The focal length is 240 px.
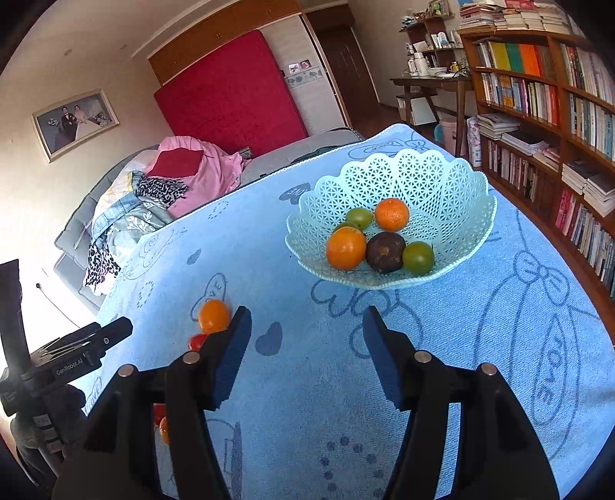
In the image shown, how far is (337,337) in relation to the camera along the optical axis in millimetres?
198

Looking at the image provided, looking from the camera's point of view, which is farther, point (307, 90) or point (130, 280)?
point (307, 90)

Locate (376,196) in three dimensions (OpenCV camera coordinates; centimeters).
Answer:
(9.6, -7.5, 29.9)

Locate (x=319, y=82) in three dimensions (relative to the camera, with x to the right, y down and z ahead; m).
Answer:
(0.203, -2.353, 2.673)

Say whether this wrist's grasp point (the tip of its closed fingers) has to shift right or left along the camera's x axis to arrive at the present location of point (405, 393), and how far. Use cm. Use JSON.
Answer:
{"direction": "right", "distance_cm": 3.1}

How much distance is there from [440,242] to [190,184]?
155.2 cm

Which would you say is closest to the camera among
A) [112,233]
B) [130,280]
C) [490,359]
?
[490,359]

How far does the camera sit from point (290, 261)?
296 mm

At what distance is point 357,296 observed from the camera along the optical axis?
220 mm

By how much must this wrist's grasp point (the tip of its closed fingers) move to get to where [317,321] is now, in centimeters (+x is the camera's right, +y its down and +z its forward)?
(1.1, 3.0, 9.1)

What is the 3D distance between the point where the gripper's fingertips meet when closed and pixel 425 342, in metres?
0.103

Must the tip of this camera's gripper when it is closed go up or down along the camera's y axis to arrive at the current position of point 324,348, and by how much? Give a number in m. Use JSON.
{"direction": "down", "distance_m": 0.048}

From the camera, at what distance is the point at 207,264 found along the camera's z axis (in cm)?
36.5

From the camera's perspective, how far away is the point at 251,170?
1.959m

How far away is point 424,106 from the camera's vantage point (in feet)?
6.925

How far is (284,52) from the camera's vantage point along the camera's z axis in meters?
2.349

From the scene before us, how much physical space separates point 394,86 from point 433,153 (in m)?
4.152

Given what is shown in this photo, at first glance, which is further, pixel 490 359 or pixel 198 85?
pixel 198 85

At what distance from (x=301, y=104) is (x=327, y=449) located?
3.459 m

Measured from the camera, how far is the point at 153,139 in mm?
2380

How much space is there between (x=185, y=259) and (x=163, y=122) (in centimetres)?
342.7

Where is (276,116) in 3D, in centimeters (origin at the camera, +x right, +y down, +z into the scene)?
(-35.5, -174.2, 266.3)

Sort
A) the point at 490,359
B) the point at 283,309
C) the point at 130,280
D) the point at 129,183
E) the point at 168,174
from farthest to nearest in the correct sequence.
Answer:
the point at 168,174 > the point at 129,183 > the point at 130,280 > the point at 283,309 > the point at 490,359

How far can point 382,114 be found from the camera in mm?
3518

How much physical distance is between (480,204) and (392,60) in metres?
3.960

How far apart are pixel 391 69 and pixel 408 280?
4189mm

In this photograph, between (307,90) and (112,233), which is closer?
(112,233)
